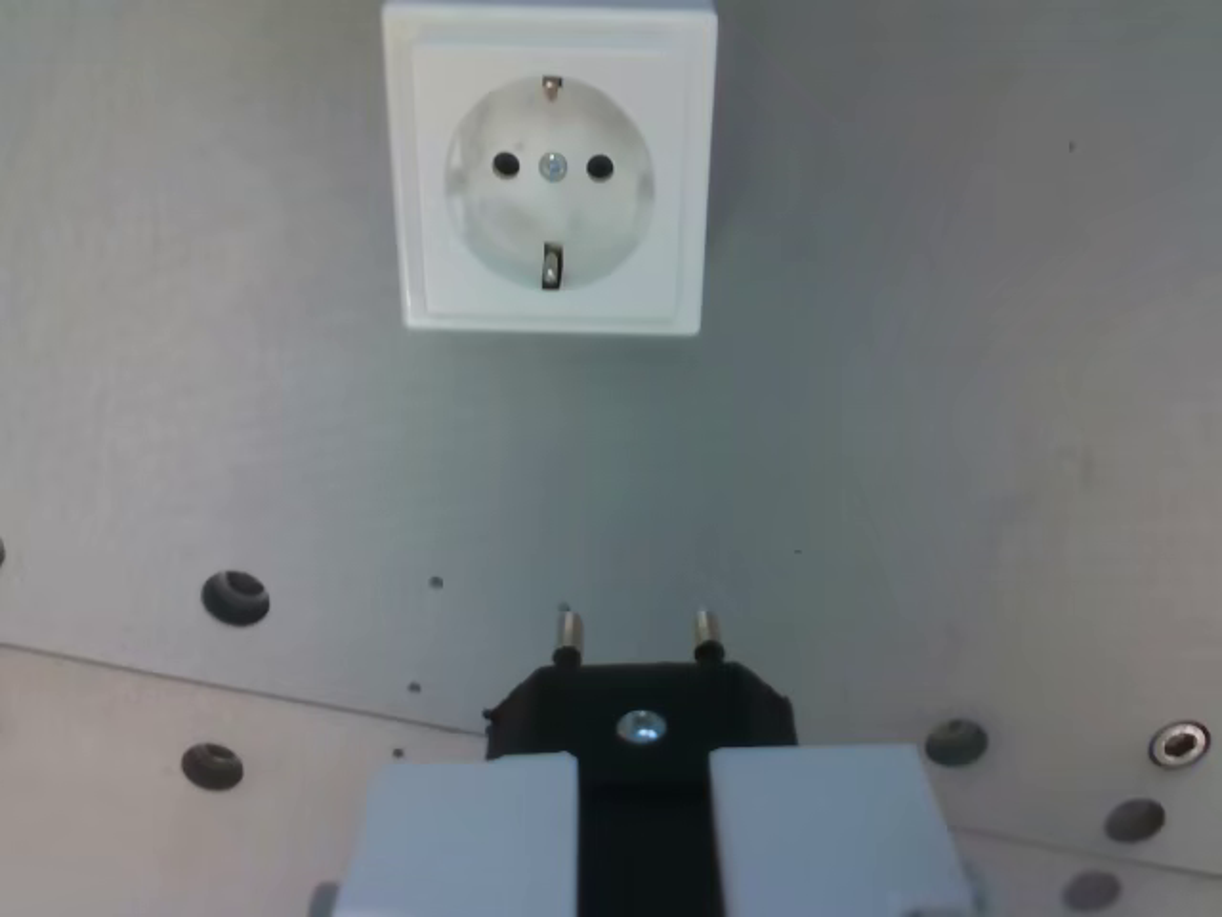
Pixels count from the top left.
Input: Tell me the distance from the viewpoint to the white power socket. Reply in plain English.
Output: It's roughly 23.3 centimeters from the lens.
